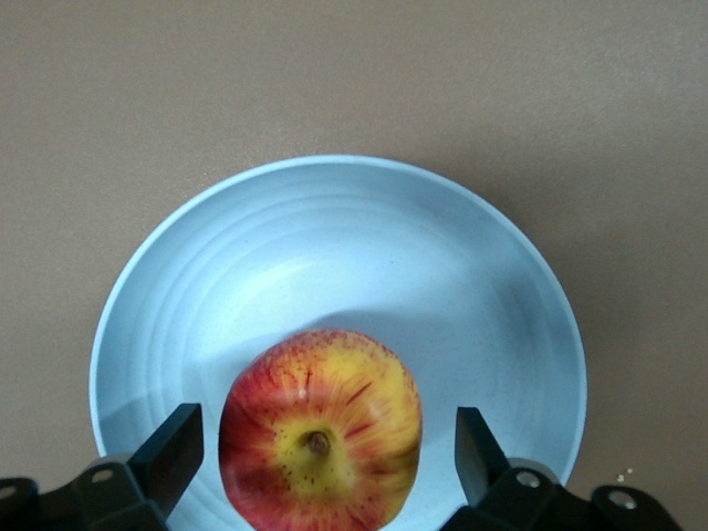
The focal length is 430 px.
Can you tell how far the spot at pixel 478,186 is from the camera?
18.5 cm.
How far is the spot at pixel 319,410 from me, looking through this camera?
13.5 cm.
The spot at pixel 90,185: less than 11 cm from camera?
No.
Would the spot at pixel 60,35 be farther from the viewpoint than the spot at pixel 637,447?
No.
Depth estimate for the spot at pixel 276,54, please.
17.7 cm.
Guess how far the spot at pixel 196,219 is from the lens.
16.8 cm.
